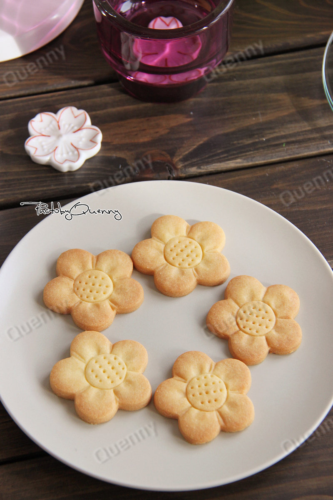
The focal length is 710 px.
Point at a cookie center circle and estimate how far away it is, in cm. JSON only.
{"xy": [105, 371], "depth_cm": 38.5}
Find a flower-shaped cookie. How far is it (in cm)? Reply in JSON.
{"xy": [102, 376], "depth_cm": 38.4}
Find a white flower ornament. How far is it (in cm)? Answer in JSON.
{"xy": [62, 139], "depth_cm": 47.7}
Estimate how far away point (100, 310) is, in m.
0.402
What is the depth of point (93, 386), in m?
0.381
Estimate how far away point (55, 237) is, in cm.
43.0
